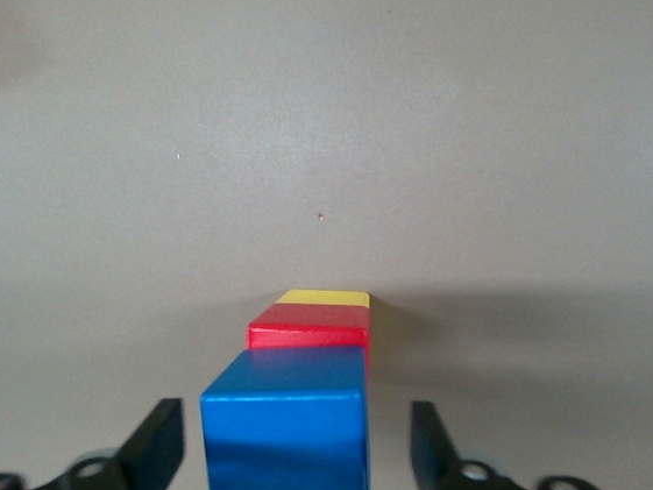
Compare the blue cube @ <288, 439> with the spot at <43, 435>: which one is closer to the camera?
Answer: I'd say the blue cube @ <288, 439>.
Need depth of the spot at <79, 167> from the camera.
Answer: Somewhere near 29.1 cm.
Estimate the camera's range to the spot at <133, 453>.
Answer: Roughly 11.8 cm.
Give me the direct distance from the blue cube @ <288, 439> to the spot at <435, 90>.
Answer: 21.3 cm
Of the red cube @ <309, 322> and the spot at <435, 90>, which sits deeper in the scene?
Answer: The spot at <435, 90> is deeper.
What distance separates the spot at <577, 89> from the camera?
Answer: 25.6 cm from the camera.
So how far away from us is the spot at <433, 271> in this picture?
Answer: Roughly 27.1 cm.
